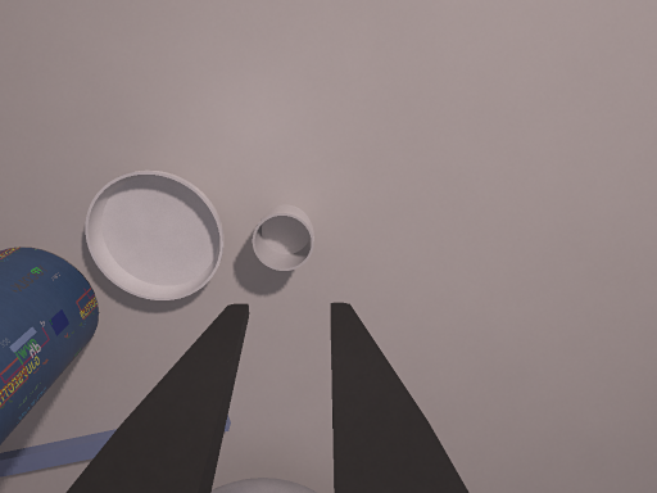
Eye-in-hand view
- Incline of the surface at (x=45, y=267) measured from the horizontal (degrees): 90
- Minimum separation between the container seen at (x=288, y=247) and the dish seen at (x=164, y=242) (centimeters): 2
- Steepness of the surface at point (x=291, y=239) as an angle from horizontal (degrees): 0
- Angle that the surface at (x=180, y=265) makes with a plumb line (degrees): 90
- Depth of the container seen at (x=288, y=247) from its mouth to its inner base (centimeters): 2
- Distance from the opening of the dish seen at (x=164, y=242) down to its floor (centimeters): 1
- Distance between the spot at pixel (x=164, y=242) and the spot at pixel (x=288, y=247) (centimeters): 7
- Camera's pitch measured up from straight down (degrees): 20
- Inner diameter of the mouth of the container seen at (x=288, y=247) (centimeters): 3
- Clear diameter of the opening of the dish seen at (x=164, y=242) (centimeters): 7
